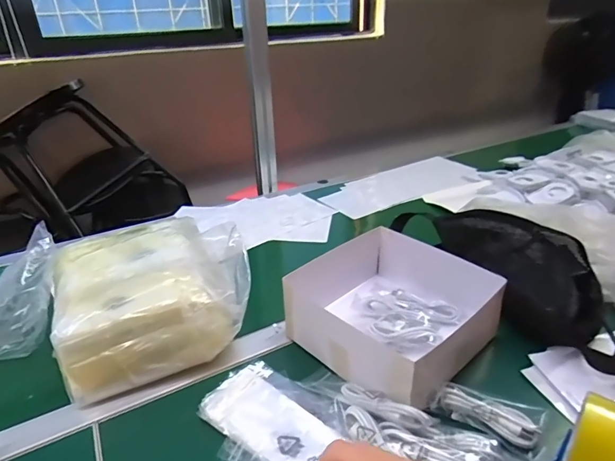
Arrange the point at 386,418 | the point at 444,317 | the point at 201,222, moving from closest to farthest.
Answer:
the point at 386,418 → the point at 444,317 → the point at 201,222

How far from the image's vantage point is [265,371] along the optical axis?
0.517m

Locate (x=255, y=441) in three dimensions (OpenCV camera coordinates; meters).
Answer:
(-0.052, 0.214, 0.424)

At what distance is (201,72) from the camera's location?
194.0 cm

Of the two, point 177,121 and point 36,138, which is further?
point 177,121

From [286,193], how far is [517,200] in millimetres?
505

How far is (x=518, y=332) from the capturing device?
56.2 cm

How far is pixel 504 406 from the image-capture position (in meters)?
0.443

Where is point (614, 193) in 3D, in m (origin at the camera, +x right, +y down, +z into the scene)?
(0.555, -0.067, 0.755)

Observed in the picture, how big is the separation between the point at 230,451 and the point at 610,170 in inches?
34.43

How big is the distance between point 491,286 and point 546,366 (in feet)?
0.363

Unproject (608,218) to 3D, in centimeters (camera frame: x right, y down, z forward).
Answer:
(48.8, -1.9, 67.8)

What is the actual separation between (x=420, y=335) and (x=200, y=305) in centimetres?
27.9

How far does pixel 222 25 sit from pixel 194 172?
73.9 cm

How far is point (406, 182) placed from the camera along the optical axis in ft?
3.552

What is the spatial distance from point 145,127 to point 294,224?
58.02 inches

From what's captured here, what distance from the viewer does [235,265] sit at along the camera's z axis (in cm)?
54.3

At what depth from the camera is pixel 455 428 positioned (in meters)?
0.432

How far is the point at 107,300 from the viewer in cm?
48.2

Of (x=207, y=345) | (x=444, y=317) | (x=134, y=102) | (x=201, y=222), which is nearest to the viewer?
(x=207, y=345)

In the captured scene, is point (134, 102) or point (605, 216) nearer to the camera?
point (605, 216)

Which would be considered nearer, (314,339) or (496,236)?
(314,339)

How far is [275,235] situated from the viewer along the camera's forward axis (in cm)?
82.2
